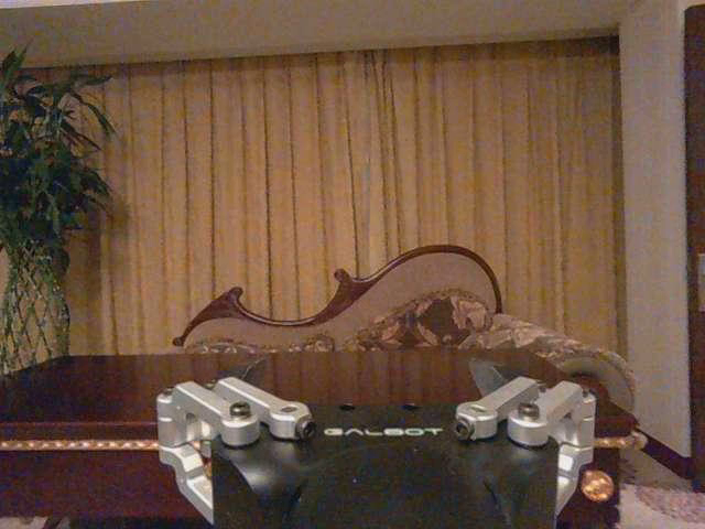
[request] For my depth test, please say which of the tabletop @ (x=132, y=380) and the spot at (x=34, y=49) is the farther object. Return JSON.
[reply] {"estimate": "spot at (x=34, y=49)"}
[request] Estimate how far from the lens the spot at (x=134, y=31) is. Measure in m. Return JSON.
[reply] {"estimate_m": 2.30}
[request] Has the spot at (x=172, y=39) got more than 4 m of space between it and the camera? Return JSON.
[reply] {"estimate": false}
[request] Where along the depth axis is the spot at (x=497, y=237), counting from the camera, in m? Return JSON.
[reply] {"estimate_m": 2.73}
